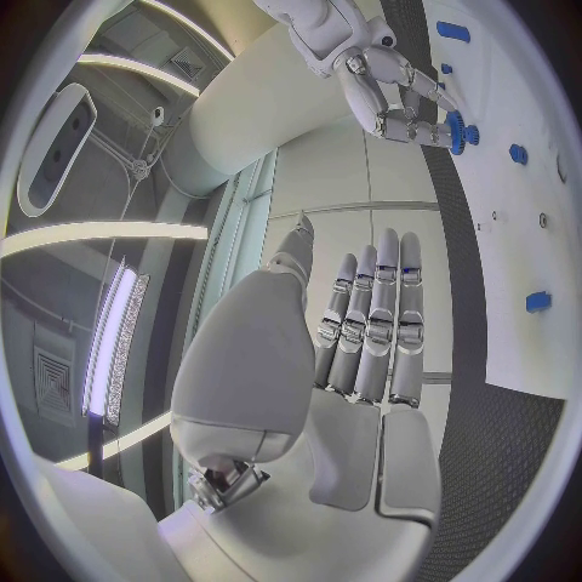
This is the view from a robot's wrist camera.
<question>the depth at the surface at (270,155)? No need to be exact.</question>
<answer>~1.9 metres</answer>
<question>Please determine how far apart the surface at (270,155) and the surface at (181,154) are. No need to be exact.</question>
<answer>~1.1 metres</answer>
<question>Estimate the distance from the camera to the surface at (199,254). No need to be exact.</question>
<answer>~1.7 metres</answer>
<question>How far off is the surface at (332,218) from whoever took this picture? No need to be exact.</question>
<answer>~1.3 metres</answer>
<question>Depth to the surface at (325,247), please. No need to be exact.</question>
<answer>~1.2 metres</answer>
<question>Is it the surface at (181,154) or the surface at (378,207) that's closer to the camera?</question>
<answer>The surface at (378,207)</answer>
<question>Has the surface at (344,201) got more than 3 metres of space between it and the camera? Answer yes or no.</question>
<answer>No</answer>
